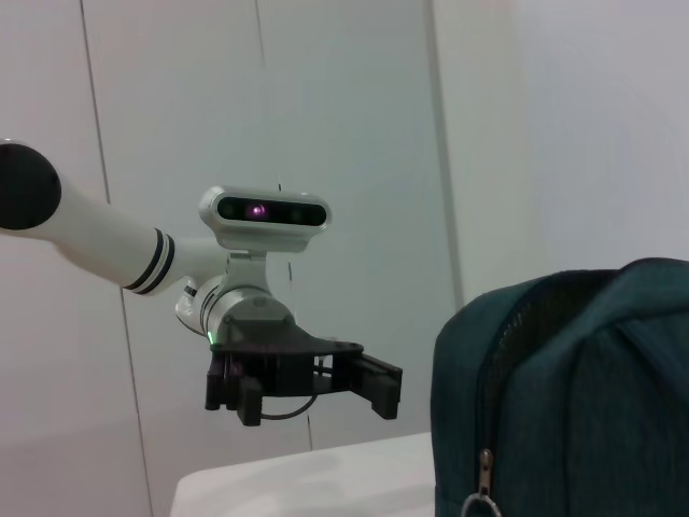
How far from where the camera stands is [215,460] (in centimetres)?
150.3

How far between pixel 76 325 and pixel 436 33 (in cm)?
104.1

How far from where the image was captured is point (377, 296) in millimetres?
1500

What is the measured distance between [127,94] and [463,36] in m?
0.748

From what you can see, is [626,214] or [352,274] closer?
[626,214]

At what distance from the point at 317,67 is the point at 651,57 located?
897 millimetres

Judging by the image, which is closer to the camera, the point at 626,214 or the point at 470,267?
the point at 626,214

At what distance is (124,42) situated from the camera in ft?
4.811

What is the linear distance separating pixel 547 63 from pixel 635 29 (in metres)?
0.214

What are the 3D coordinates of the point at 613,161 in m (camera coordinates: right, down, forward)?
(0.320, -0.122, 0.804)

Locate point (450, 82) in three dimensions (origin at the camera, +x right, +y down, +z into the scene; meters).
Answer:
(0.209, -0.378, 1.387)

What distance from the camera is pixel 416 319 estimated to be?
1.502 metres

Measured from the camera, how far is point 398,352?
1.504m

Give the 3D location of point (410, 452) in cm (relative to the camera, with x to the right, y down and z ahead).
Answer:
(5.9, 19.2, 65.4)

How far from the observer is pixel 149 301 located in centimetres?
149.0

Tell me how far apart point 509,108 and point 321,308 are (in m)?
0.641

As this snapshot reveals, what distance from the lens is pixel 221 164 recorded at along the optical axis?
1.485m

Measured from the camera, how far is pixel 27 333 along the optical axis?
4.839 ft

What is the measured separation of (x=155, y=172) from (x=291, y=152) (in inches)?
12.19

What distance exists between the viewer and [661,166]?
715 mm

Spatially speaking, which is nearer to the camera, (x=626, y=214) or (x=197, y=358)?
(x=626, y=214)
